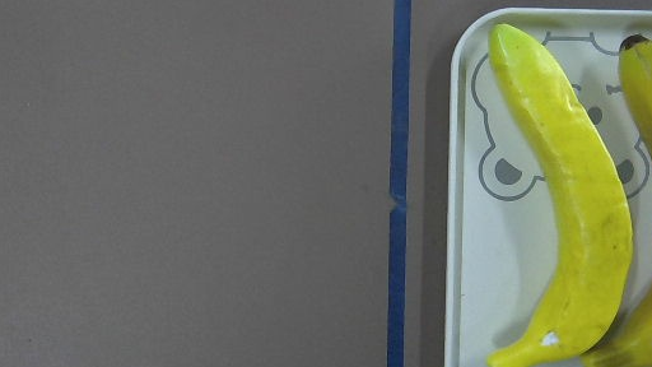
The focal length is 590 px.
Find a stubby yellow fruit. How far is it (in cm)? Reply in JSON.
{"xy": [577, 309], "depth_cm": 32.9}
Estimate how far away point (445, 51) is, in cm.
34.5
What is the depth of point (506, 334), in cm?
35.4
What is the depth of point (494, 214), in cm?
35.0
